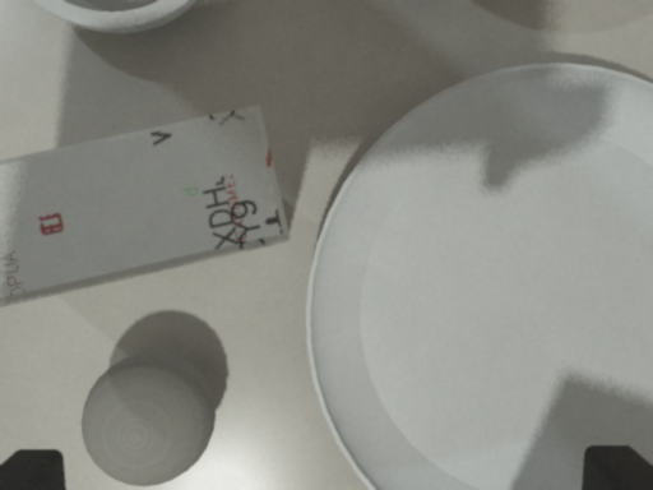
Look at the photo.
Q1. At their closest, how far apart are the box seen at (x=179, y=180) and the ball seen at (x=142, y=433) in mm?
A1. Approx. 24 millimetres

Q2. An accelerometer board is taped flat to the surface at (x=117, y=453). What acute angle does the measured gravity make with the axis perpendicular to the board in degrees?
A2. Approx. 22°

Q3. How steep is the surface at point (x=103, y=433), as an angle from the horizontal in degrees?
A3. Approx. 28°

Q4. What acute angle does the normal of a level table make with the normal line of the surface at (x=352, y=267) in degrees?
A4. Approx. 23°

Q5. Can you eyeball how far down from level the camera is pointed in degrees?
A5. Approx. 86°

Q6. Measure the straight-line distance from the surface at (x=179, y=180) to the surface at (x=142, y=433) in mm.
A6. Approx. 116 millimetres

